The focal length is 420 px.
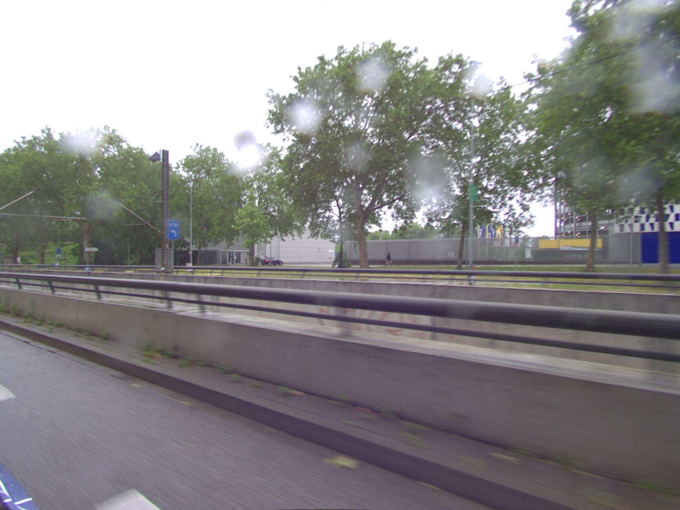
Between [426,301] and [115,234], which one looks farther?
[115,234]

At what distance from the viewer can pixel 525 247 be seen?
47799 mm

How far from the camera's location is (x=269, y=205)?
55170 millimetres

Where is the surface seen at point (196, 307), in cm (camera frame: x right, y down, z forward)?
(-644, 230, 1888)

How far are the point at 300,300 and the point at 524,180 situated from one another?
3318cm

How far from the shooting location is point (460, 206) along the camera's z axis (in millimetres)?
39593

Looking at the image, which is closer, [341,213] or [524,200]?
[524,200]

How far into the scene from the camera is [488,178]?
4513 centimetres

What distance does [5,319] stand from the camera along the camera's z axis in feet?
30.5

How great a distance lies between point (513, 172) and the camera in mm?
38026

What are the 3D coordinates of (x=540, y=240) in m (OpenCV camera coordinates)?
(21.75, -1.53, 46.80)

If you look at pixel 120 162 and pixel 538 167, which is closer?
pixel 538 167

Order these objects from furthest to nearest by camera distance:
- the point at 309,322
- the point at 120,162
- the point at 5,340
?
the point at 120,162 > the point at 309,322 > the point at 5,340

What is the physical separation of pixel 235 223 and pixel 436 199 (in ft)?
81.1

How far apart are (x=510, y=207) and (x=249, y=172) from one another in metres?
34.2

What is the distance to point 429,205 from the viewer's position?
1778 inches

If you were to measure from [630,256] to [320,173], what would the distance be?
31313 millimetres

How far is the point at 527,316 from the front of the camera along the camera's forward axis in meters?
10.4

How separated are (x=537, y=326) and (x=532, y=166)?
30423mm

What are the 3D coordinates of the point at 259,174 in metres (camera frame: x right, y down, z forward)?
(-10.49, -10.13, 54.70)

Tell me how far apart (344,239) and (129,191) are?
3125 centimetres

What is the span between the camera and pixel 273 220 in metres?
58.8

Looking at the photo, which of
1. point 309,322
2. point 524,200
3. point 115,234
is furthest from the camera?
point 115,234
